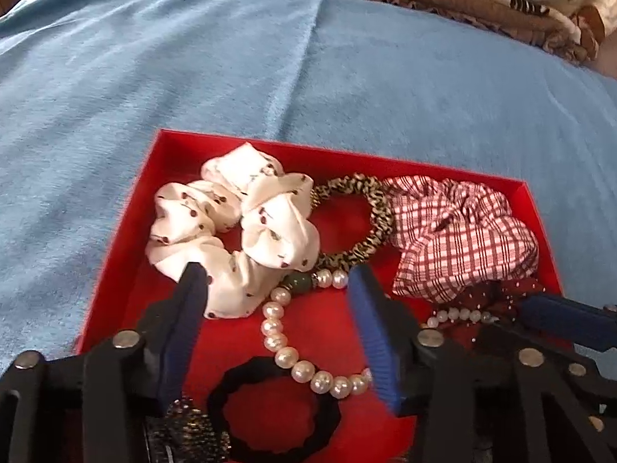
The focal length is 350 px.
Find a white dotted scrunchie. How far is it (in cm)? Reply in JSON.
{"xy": [246, 187], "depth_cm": 15.1}
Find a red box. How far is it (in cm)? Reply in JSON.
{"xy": [271, 414], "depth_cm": 12.9}
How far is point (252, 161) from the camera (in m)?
0.151
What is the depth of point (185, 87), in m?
0.274
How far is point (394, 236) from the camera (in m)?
0.164
